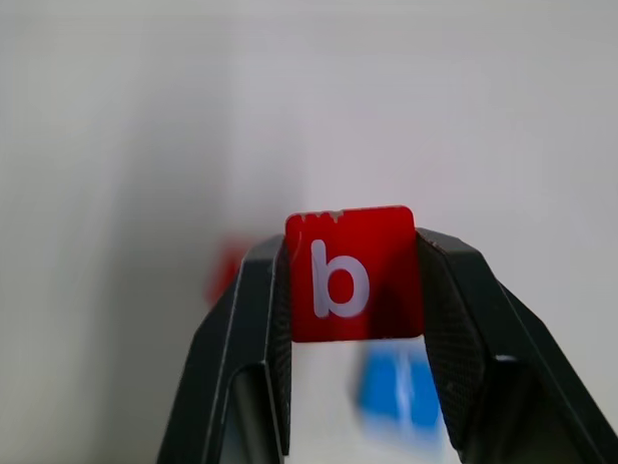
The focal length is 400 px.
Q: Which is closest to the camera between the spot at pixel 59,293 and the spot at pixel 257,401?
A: spot at pixel 257,401
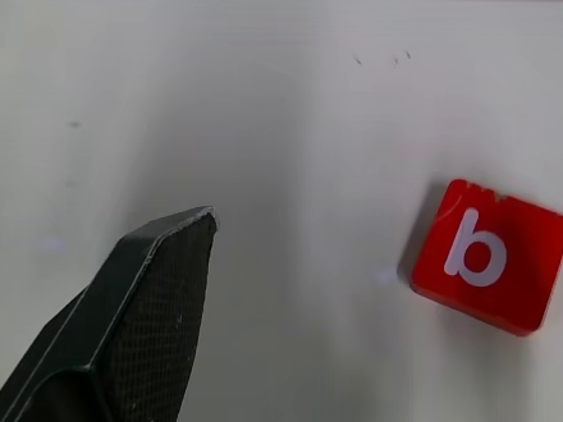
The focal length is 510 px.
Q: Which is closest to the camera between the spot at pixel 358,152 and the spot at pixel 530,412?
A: spot at pixel 530,412
